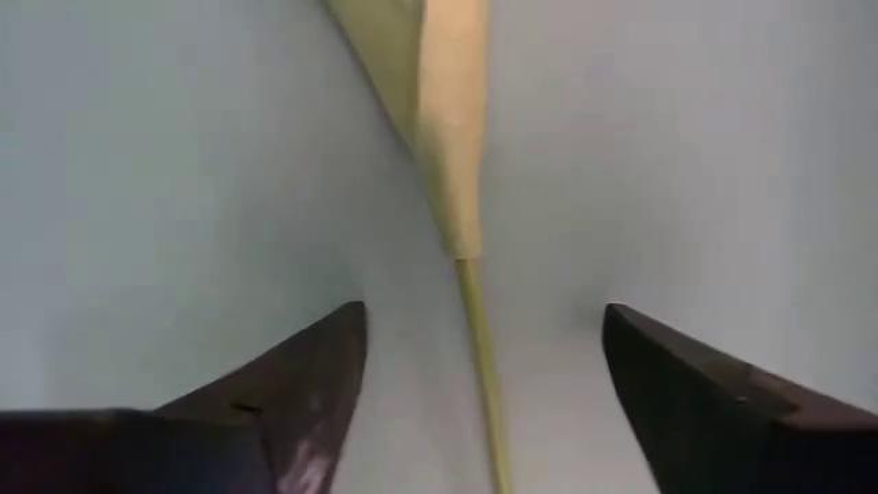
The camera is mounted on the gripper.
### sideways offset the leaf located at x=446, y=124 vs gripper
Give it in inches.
The side offset from the fingertips to the leaf located at x=446, y=124 works out to 0.4 in to the left.

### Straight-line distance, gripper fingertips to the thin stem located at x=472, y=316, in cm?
Straight-line range from the fingertips to the thin stem located at x=472, y=316: 0.5 cm.

